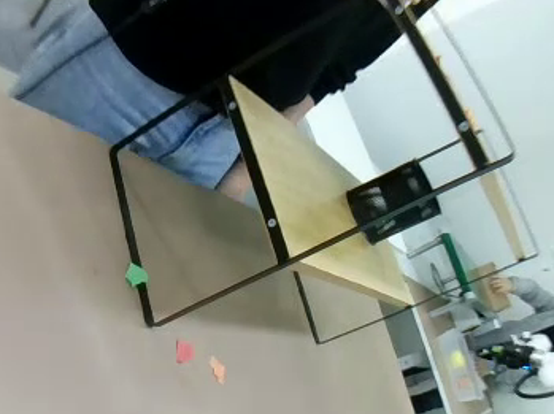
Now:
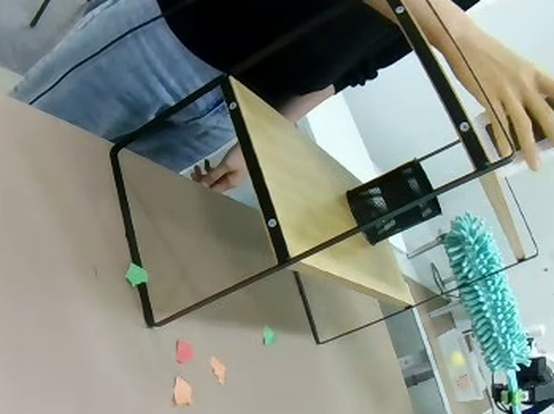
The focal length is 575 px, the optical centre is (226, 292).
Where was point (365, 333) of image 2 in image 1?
[365, 333]
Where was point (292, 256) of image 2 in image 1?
[292, 256]
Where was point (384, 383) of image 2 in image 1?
[384, 383]
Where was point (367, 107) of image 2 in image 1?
[368, 106]
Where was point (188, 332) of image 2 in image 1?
[187, 332]
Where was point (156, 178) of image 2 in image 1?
[157, 179]
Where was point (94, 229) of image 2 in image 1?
[93, 229]
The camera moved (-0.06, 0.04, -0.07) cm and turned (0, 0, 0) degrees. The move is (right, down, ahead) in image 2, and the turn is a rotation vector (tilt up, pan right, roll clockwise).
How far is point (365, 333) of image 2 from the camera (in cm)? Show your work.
Match in image 1: (365, 333)
Lens distortion: small
Corrected for the turn = (365, 333) rotated by (0, 0, 0) degrees = (365, 333)
Shift in x = 365 - 365 = 0 px, too small to triangulate
Depth ~ 116.4 cm
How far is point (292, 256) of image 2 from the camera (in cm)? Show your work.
Match in image 1: (292, 256)
Lens distortion: small
Corrected for the turn = (292, 256) rotated by (0, 0, 0) degrees = (292, 256)
Shift in x = 292 - 292 = 0 px, too small to triangulate
Depth ~ 48.3 cm
